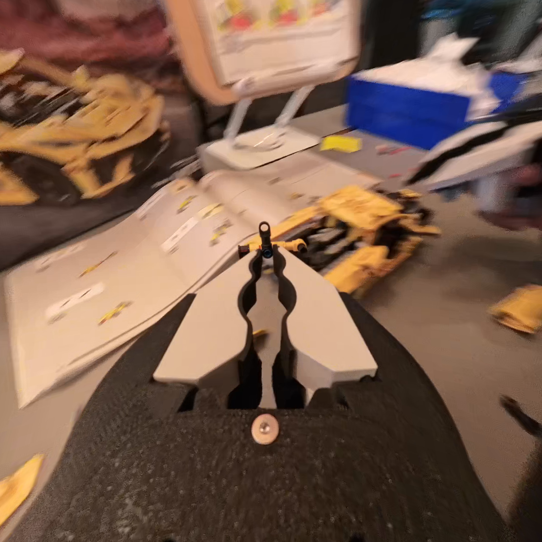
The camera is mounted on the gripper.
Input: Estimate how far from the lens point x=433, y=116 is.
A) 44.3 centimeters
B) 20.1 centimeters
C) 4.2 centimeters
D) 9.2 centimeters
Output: A
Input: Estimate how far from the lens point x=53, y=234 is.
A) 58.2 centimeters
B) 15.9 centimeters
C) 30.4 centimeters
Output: C
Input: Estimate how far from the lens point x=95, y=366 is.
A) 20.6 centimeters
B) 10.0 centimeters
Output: A
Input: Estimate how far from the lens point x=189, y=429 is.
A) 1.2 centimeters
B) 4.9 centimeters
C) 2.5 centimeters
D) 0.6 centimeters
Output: B
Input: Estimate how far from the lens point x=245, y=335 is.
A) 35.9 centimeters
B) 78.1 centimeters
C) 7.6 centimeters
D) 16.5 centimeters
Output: C
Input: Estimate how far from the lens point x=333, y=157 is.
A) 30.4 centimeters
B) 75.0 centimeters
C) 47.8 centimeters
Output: C
